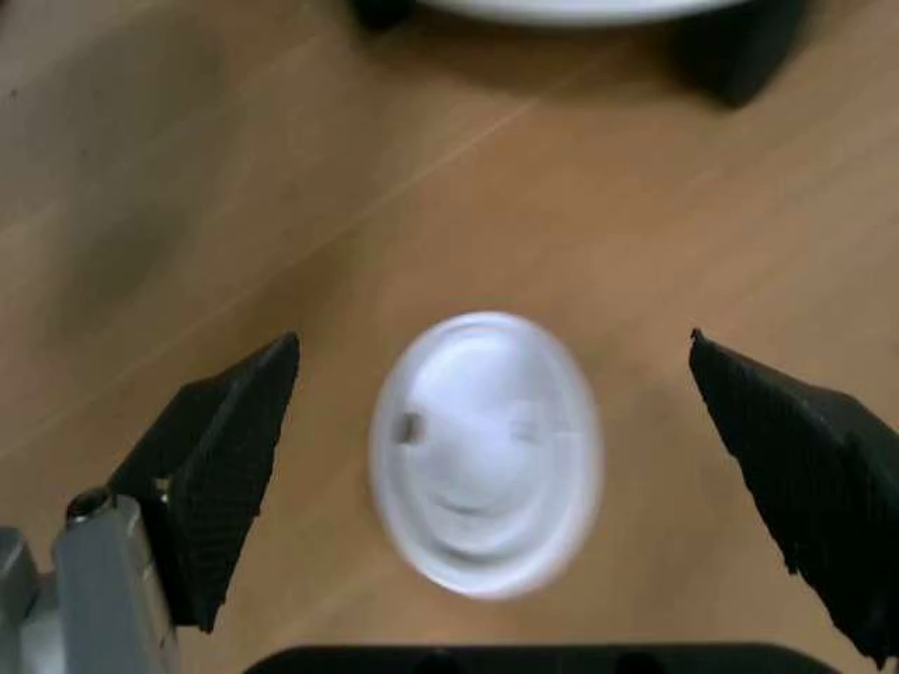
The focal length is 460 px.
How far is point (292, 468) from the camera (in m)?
0.223
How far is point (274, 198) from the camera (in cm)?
27.8
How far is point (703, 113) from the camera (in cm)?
25.0
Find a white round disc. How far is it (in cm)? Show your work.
Position in the image: (486, 454)
Opposite edges: (368, 455), (601, 455)
Span in pixels = 601 - 368 = 233 px
Physical span ≈ 10.4 cm
Depth = focal length · physical span / span in pixels = 460 · 10.4 / 233 = 20.5 cm
